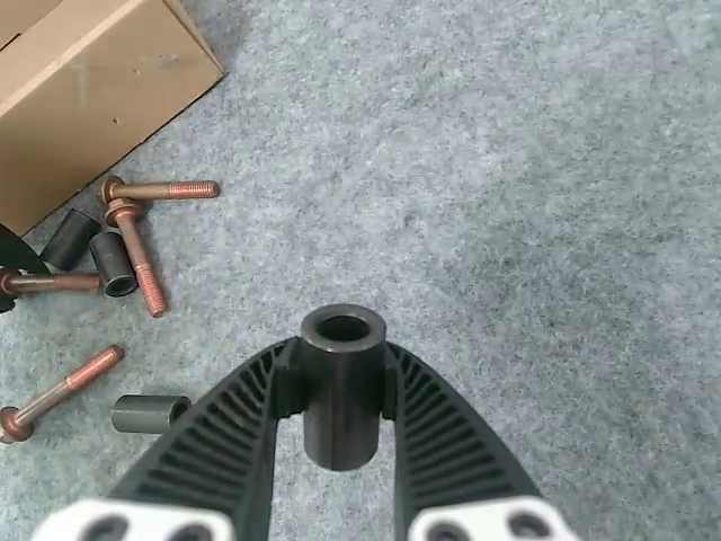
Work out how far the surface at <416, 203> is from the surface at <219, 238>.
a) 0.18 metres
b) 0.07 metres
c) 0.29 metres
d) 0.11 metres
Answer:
d
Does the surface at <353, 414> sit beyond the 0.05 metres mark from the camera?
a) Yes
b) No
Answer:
a
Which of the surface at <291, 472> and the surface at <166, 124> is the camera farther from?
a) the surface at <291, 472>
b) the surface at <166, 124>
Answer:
b
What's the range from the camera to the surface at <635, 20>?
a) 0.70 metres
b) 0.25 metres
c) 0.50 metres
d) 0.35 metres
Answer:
b
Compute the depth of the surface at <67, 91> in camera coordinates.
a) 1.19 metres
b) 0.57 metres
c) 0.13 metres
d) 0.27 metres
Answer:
d
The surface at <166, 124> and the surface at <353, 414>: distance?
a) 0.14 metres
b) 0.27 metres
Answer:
b
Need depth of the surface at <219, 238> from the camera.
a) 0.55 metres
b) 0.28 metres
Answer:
b
